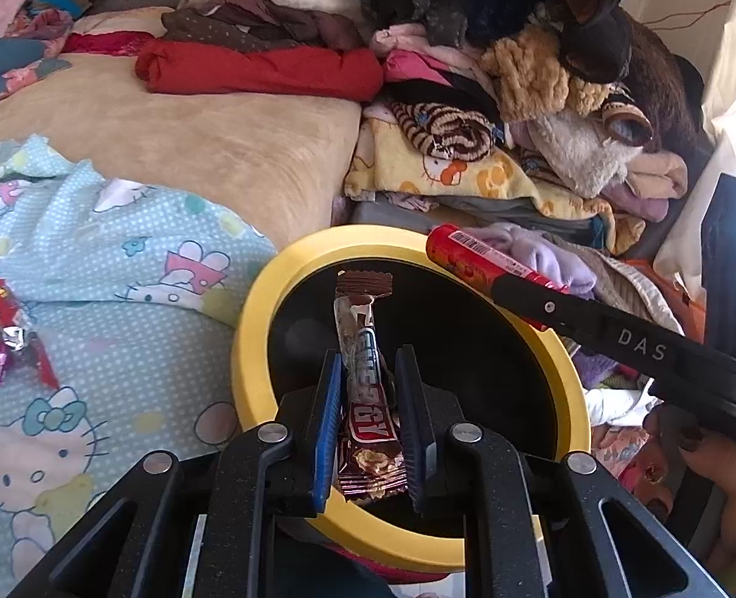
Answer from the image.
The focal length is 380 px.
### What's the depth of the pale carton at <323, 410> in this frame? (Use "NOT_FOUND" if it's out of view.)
NOT_FOUND

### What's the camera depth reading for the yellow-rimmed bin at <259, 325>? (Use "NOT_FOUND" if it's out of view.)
about 8.1 inches

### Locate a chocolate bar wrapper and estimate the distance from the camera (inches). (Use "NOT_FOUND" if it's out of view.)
<365, 374>, 4.7 inches

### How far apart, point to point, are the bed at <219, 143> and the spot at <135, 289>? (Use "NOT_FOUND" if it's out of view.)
about 11.9 inches

